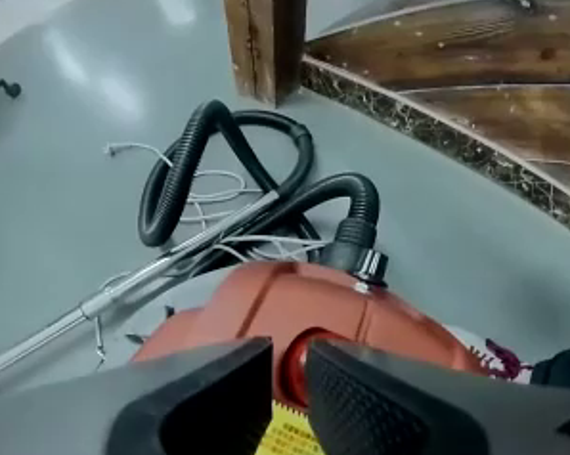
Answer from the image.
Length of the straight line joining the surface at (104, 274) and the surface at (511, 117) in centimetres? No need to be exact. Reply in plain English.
100 cm or so.
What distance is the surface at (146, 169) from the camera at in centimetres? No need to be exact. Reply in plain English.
I'd estimate 72 cm.
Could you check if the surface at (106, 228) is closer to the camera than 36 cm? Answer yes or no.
No
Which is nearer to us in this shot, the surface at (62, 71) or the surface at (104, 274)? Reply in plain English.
The surface at (104, 274) is nearer the lens.
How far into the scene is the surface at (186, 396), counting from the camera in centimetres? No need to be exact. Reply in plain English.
About 7 cm from the camera.
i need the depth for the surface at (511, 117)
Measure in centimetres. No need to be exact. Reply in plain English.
Its depth is about 54 cm.
